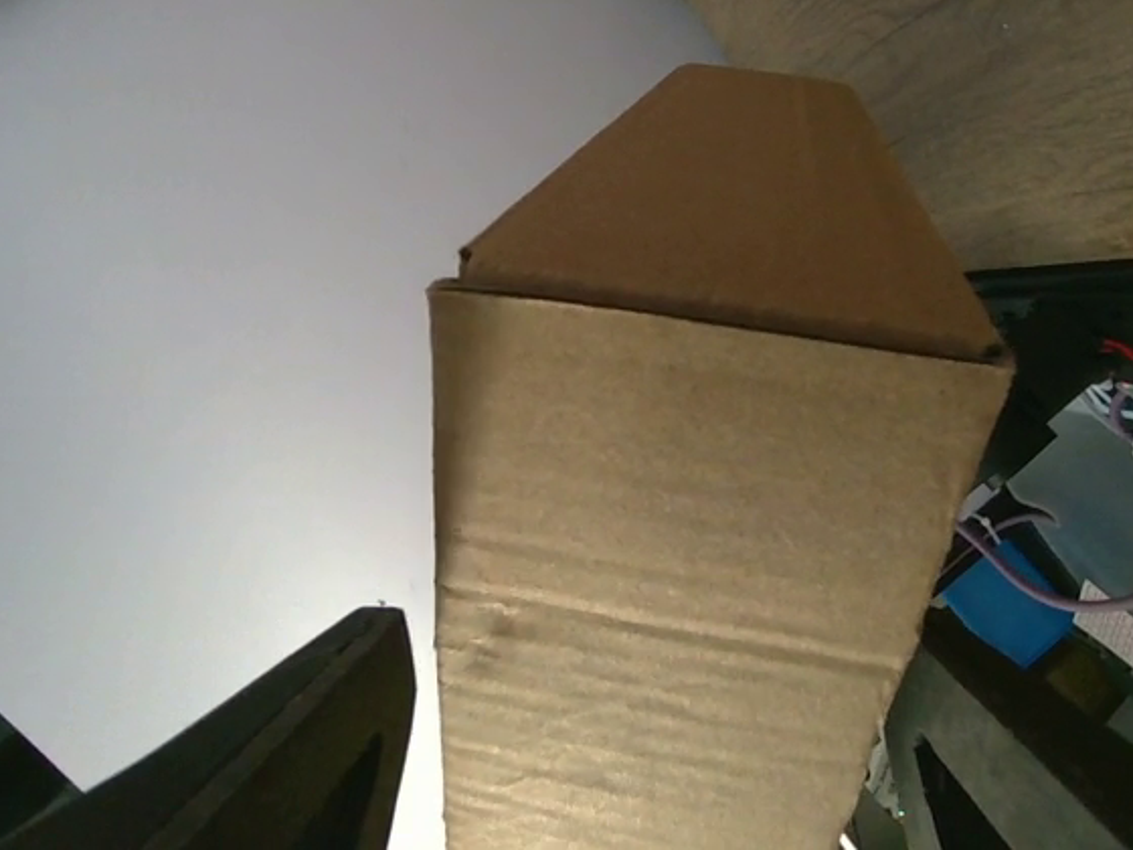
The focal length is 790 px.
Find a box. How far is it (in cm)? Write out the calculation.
Position in the image: (723, 363)
Opposite edges: (436, 458), (978, 458)
Size in pixels = 978 - 436 = 542 px
Real size ≈ 4.9 cm
Distance from the camera = focal length · real size / size in pixels = 790 · 4.9 / 542 = 7.1 cm
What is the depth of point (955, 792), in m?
0.082
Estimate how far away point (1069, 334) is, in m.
0.517
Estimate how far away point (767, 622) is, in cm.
7.8
